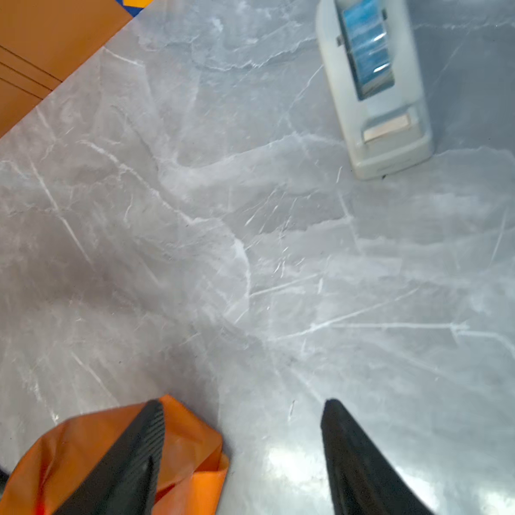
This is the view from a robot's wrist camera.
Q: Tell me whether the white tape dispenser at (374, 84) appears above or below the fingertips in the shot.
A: Above.
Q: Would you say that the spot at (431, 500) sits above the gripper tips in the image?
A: No.
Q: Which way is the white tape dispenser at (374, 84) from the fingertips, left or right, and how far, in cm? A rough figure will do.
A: Right: 9 centimeters.
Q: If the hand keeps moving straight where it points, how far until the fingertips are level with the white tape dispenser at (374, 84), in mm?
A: 154 millimeters.
